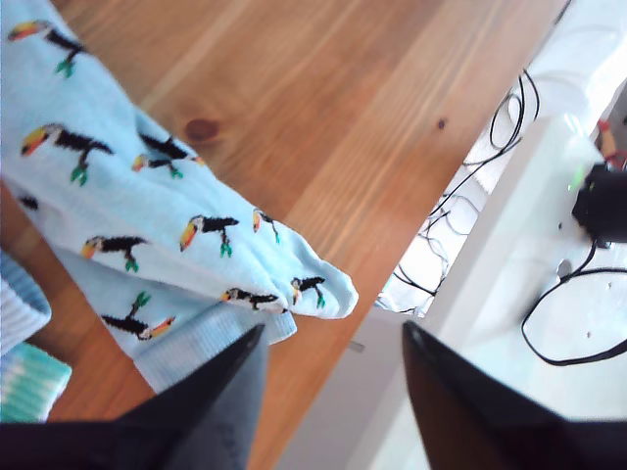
### The spot at x=555, y=129 is how far from the spot at x=248, y=335, in metres? Use a full sentence.
Measured in 3D, the distance from the spot at x=248, y=335 to the spot at x=555, y=129 is 0.326 m.

### What is the distance between the camera and the spot at x=248, y=335, in metres? Use a full sentence.
In this image, the depth of the spot at x=248, y=335 is roughly 0.123 m.

### Which sits further from the lens, the spot at x=153, y=244 or the spot at x=555, y=129? Use a full sentence.
Given the spot at x=555, y=129 and the spot at x=153, y=244, the farther one from the lens is the spot at x=555, y=129.

### If I'm looking through this camera, how far away is the spot at x=12, y=41, in metres? Use a full sentence.
The spot at x=12, y=41 lies at roughly 0.158 m from the camera.

### What distance separates the spot at x=158, y=407 from the camera, in metres? Tell me briefly.
The spot at x=158, y=407 is at a depth of 0.085 m.

### Report the depth value at the spot at x=72, y=414. (in metres) Use a full sentence.
Along the camera's viewing axis, the spot at x=72, y=414 is 0.205 m out.

### Are the camera and the spot at x=31, y=252 less than 0.47 m apart?
yes

